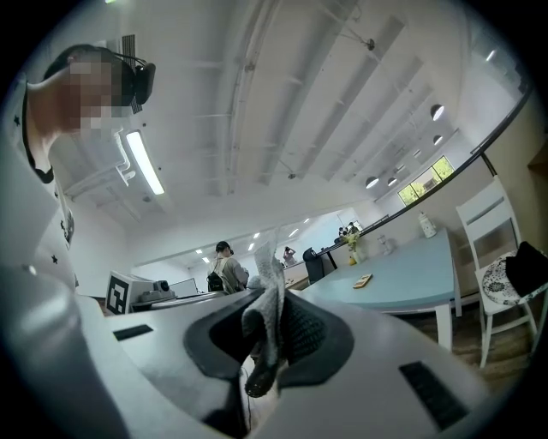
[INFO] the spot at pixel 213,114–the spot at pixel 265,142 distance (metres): 1.3
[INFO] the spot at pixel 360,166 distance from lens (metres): 4.6
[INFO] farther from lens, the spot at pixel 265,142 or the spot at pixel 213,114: spot at pixel 265,142
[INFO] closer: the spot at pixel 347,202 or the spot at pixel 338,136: spot at pixel 338,136
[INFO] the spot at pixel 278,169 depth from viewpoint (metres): 3.5
